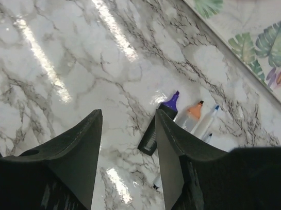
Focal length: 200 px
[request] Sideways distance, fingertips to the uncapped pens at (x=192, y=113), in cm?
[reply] It comes to 8.7 cm right.
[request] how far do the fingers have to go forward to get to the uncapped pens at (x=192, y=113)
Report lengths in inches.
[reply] 2.9 in along the approach axis.
